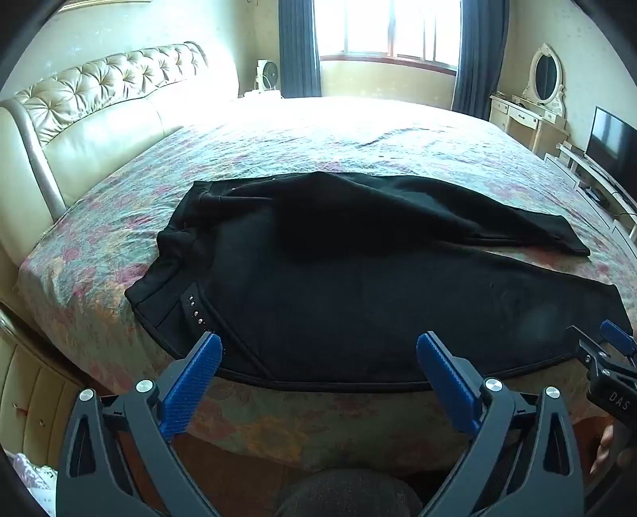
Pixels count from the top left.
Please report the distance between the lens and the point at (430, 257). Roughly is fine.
Approximately 288 mm.

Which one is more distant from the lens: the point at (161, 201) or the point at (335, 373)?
It's the point at (161, 201).

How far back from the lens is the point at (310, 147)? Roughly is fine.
Roughly 585 mm.

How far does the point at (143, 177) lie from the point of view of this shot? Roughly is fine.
Its depth is about 547 mm.

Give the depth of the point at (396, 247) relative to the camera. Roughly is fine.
Depth: 299 mm.

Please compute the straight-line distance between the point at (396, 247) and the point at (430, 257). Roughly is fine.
Around 47 mm, point to point.

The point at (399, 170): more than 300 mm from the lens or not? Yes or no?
yes

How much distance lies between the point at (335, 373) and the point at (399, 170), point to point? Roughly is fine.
Best guess: 439 mm.

